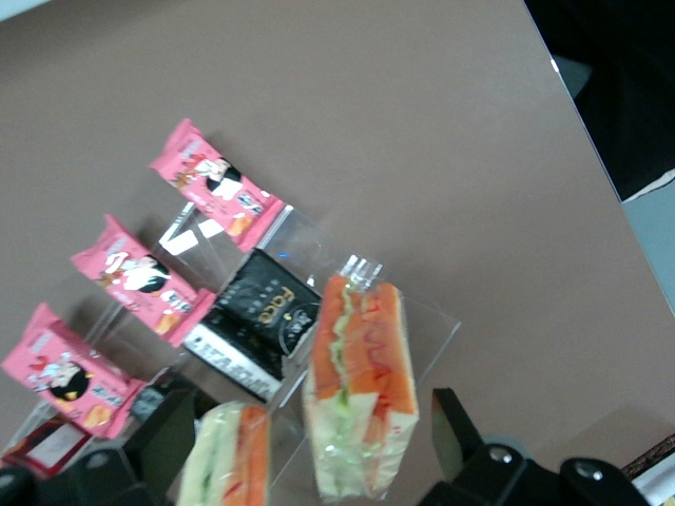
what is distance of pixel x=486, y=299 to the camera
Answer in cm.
44.7
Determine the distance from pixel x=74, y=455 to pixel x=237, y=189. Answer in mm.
262
